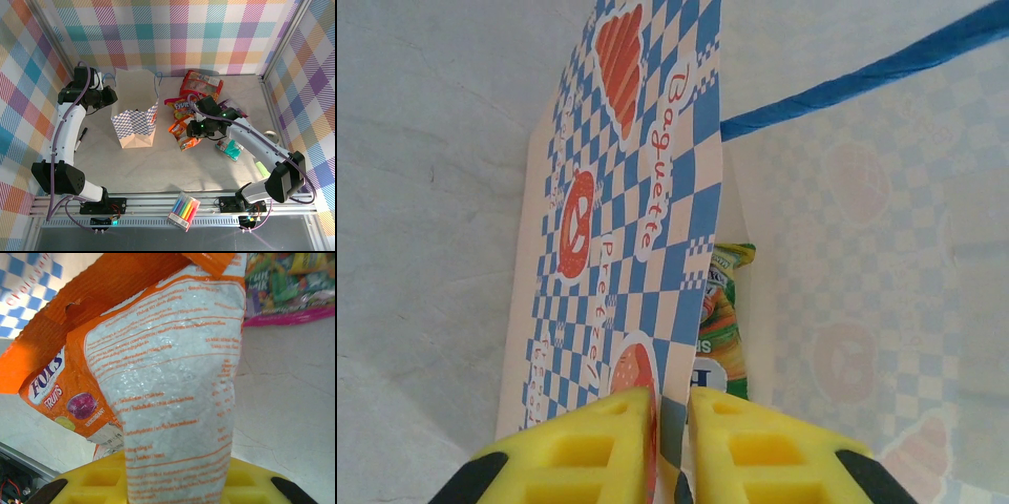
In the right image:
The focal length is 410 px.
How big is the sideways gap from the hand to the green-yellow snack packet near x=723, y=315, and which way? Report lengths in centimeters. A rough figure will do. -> right: 4 cm
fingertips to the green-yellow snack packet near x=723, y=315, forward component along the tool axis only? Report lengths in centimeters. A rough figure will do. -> about 20 cm
